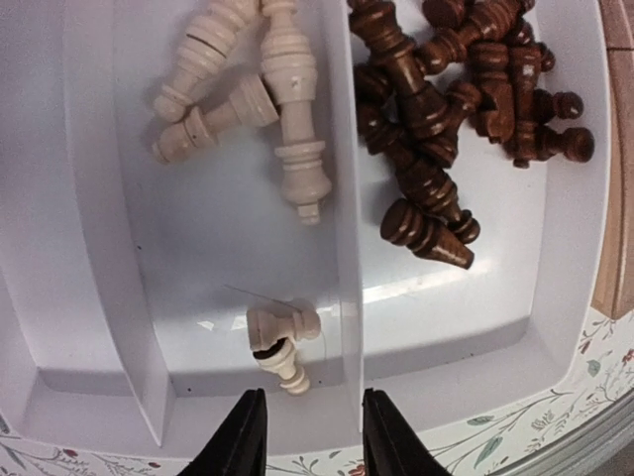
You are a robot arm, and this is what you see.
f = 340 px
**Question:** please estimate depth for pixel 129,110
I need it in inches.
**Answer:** 4.1 inches

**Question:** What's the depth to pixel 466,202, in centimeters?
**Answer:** 12.7 centimeters

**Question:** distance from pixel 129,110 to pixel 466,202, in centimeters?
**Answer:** 13.4 centimeters

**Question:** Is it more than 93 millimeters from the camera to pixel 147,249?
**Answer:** yes

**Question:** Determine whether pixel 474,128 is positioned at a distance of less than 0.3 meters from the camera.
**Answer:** yes

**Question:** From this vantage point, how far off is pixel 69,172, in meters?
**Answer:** 0.106 meters

